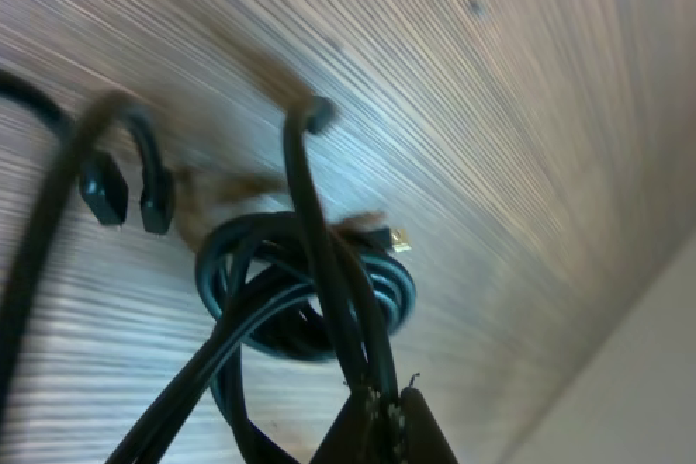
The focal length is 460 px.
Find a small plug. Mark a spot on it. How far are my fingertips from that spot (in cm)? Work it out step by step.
Where the fingertips would meet: at (385, 408), depth ≈ 9.5 cm
Small plug: at (103, 184), depth ≈ 15.2 cm
Forward = object depth - fingertip depth = 15.2 - 9.5 = 5.7 cm
Right of the fingertips ≈ -9.5 cm
Down from the fingertips ≈ -5.5 cm
Straight-line distance = sqrt(forward^2 + right^2 + down^2) = sqrt(5.7^2 + (-9.5)^2 + (-5.5)^2) = 12.4 cm
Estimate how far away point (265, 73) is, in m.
0.173
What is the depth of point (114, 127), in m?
0.151
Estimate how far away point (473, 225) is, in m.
0.329
